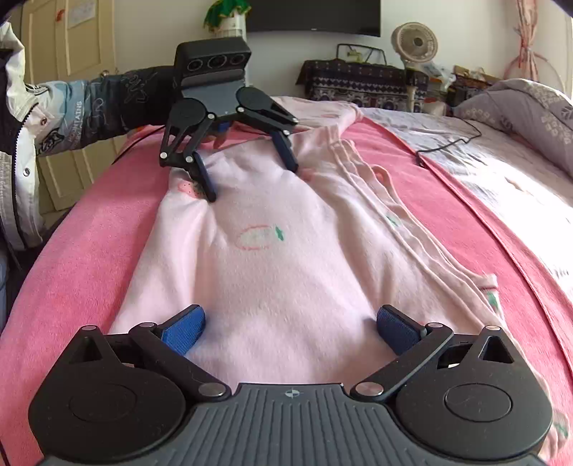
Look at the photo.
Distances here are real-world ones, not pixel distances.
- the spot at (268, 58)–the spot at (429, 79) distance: 107 cm
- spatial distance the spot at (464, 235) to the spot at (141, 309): 28 cm
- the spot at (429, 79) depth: 136 cm
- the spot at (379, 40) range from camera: 135 cm
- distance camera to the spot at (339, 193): 25 cm
